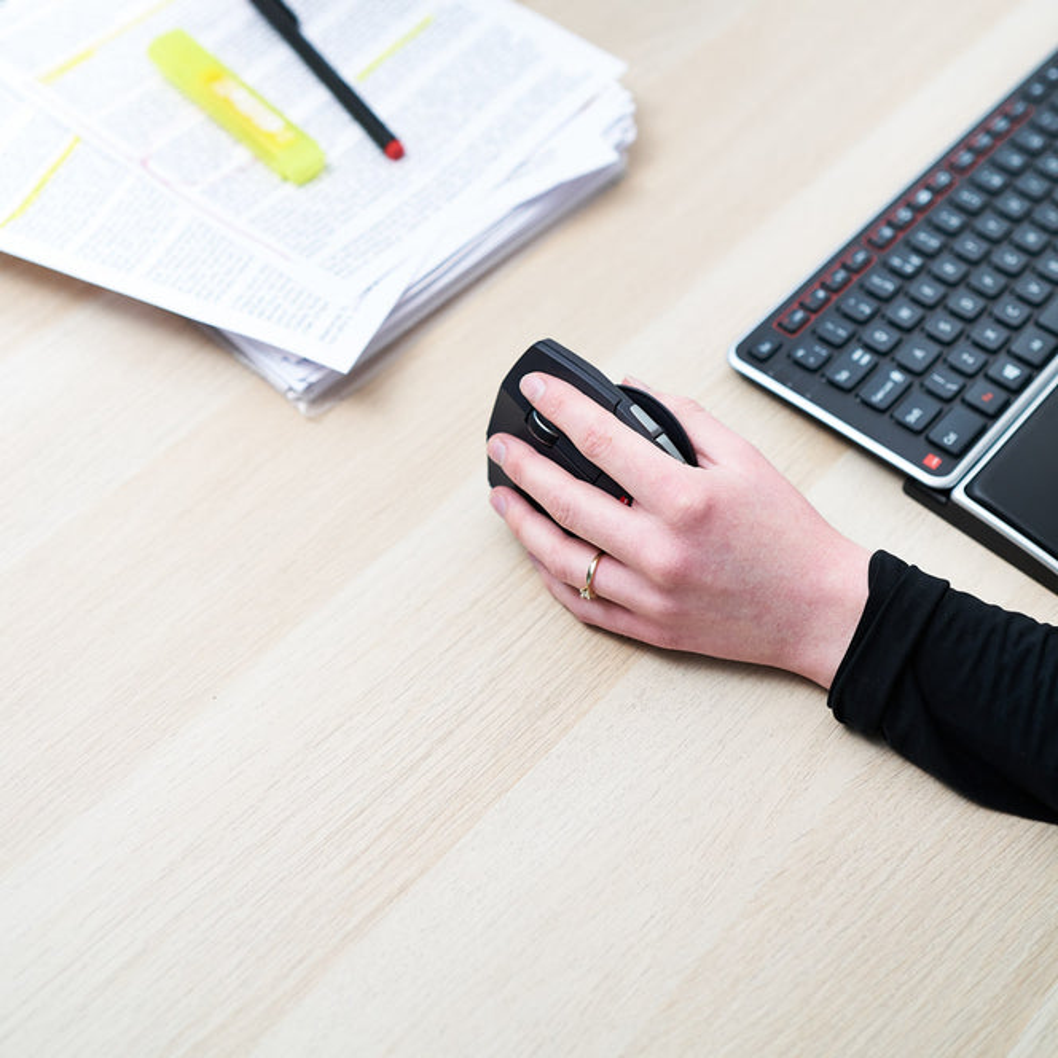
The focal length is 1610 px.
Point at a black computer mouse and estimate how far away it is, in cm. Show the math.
Pixel: (601, 394)
Edge pixels: (496, 399), (689, 438)
Size in the image = √((689 - 496)² + (438 - 399)²) = 197 px
Real size ≈ 8.7 cm
Depth = focal length × real size / size in the image = 1610 × 8.7 / 197 = 71.1 cm
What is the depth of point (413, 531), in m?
0.743
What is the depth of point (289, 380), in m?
0.772
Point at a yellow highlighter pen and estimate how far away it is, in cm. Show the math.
Pixel: (238, 107)
Edge pixels: (156, 39), (317, 174)
Size in the image = √((317 - 156)² + (174 - 39)²) = 210 px
Real size ≈ 11.0 cm
Depth = focal length × real size / size in the image = 1610 × 11.0 / 210 = 84.3 cm
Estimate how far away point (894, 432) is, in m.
0.757
